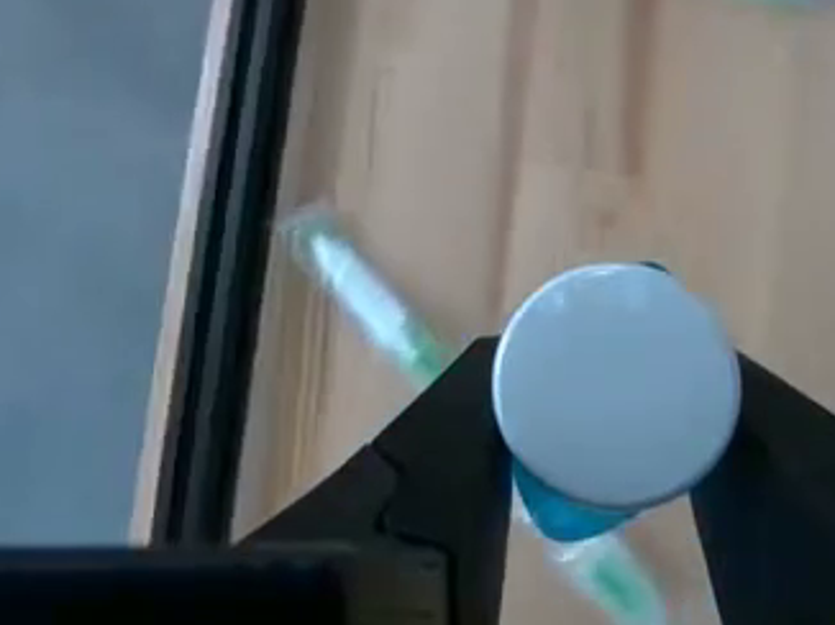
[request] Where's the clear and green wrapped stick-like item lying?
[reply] It's lying on the pale wooden surface.
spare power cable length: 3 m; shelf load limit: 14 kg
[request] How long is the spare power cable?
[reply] 3 m
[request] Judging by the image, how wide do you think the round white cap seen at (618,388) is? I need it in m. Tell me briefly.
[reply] Somewhere near 0.022 m.
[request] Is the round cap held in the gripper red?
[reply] No, the round cap is white.
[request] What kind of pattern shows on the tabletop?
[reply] Light wood grain
